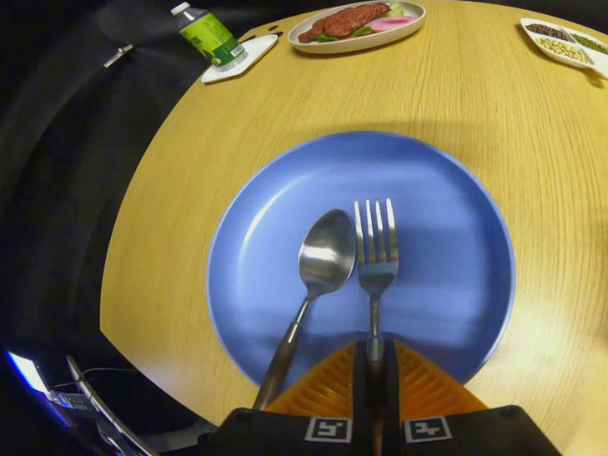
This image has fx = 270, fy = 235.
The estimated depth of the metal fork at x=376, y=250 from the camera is 0.168 metres.
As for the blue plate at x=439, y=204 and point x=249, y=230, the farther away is point x=249, y=230.
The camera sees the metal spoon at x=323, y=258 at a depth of 0.182 metres.
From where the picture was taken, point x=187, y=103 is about 0.427 metres away.
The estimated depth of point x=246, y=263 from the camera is 0.211 metres.
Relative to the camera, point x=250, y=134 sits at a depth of 0.289 metres.
